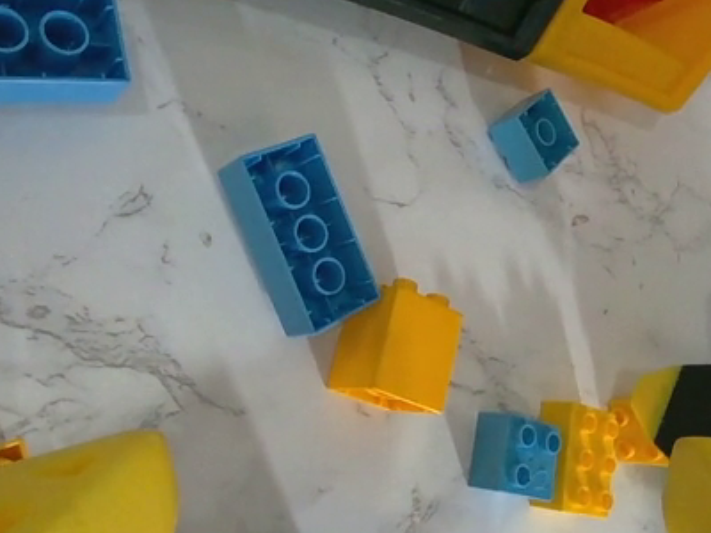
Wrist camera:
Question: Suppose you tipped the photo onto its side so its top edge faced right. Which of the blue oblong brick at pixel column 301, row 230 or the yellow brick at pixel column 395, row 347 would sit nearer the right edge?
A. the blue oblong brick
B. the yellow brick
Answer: A.

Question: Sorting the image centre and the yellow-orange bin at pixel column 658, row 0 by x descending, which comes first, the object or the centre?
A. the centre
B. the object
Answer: B.

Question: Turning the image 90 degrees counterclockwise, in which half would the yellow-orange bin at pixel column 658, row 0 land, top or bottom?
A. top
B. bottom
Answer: A.

